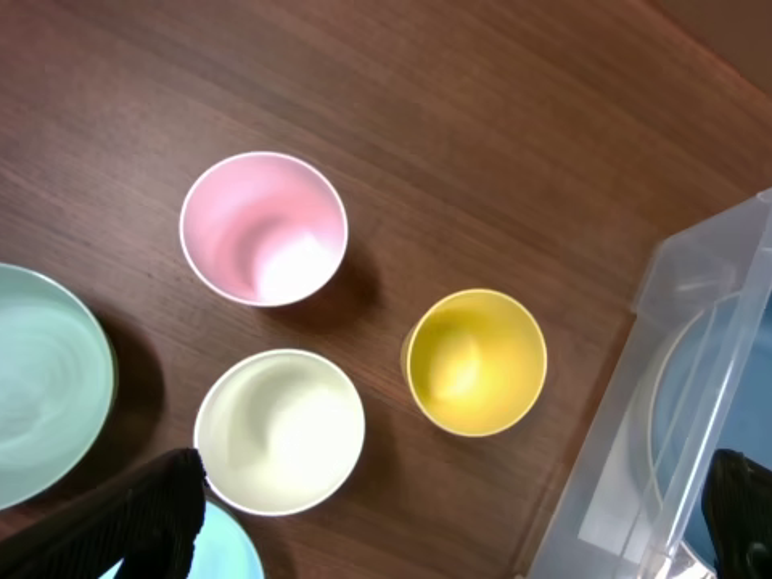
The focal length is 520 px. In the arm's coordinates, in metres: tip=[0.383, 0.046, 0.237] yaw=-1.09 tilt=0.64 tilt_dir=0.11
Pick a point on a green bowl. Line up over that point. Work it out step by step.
Green bowl: at (26, 348)
Where the gripper would land: (365, 402)
Offset right in the image ≈ -0.182 m
Offset up in the image ≈ 0.025 m
Image right, in the arm's axes = (cos(yaw), sin(yaw)) = (cos(-1.09), sin(-1.09)) = (0.462, -0.887)
Image up, in the arm's axes = (-sin(yaw), cos(yaw)) = (0.887, 0.462)
Move = offset right × image right + offset up × image up = -0.182 × (0.462, -0.887) + 0.025 × (0.887, 0.462) = (-0.062, 0.173) m
New position = tip + move = (0.383, 0.046) + (-0.062, 0.173) = (0.321, 0.219) m
Distance to move = √((-0.062)² + 0.173²) = 0.184 m
Lined up to begin with (within 0.02 m)? 0.184 ≥ 0.02, so no
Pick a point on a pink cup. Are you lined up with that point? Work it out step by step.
Pink cup: at (261, 227)
Where the gripper would land: (365, 402)
Offset right in the image ≈ -0.060 m
Offset up in the image ≈ 0.103 m
Image right, in the arm's axes = (cos(yaw), sin(yaw)) = (cos(-1.09), sin(-1.09)) = (0.462, -0.887)
Image up, in the arm's axes = (-sin(yaw), cos(yaw)) = (0.887, 0.462)
Move = offset right × image right + offset up × image up = -0.060 × (0.462, -0.887) + 0.103 × (0.887, 0.462) = (0.064, 0.101) m
New position = tip + move = (0.383, 0.046) + (0.064, 0.101) = (0.447, 0.147) m
Distance to move = √(0.064² + 0.101²) = 0.120 m
Lined up (within 0.02 m)? 0.120 ≥ 0.02, so no
